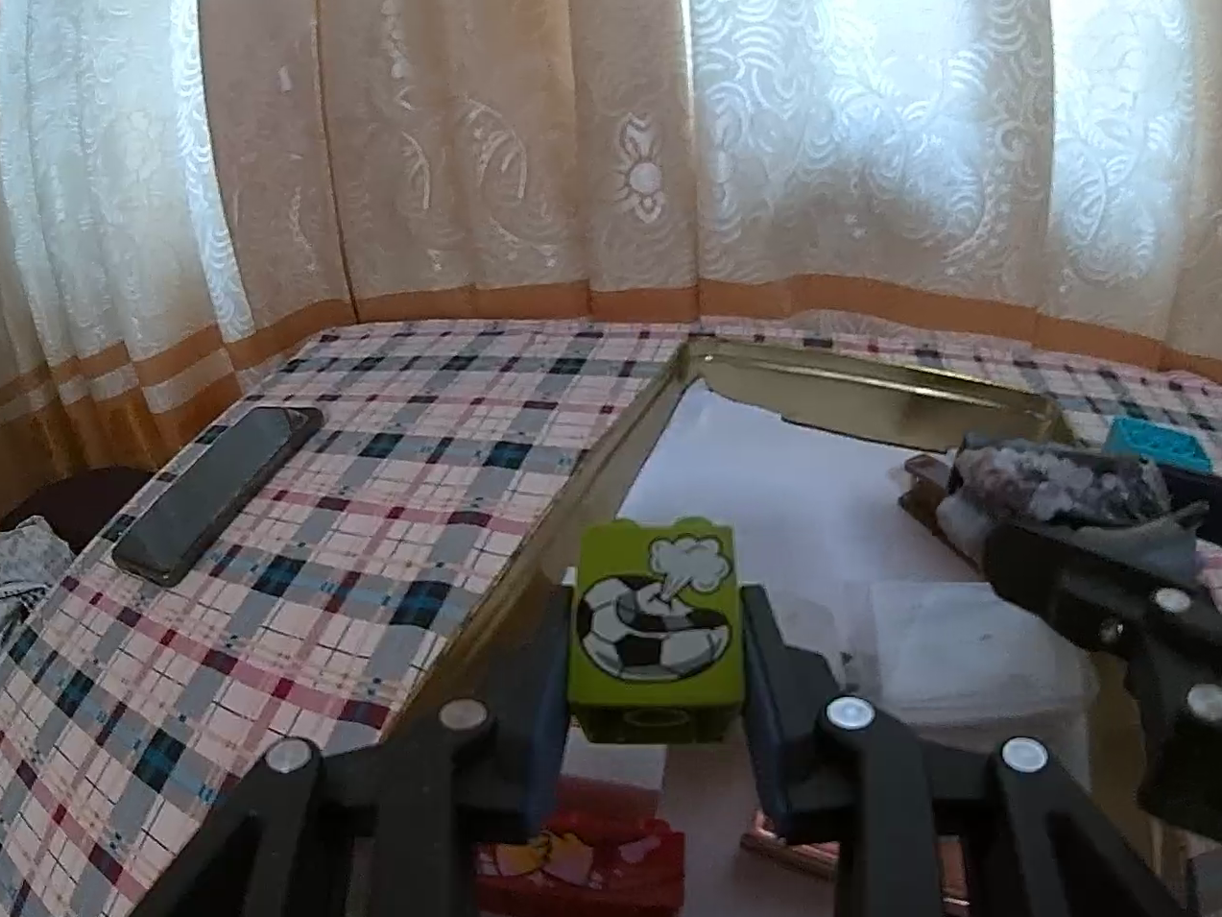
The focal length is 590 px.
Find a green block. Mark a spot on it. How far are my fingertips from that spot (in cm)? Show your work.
Where the fingertips would meet: pixel (653, 608), depth ~ 13.1 cm
Green block: pixel (658, 659), depth ~ 9.9 cm
Ahead = object depth - fingertip depth = 9.9 - 13.1 = -3.2 cm
Right of the fingertips ~ 0.1 cm
Down from the fingertips ~ 0.1 cm
Straight-line distance = sqrt(ahead**2 + right**2 + down**2) = sqrt((-3.2)**2 + 0.1**2 + 0.1**2) = 3.2 cm
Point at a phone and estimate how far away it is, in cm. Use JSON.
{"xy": [167, 542], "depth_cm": 23.5}
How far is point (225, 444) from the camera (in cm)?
31.2
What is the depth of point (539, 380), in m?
0.377
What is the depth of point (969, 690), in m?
0.147
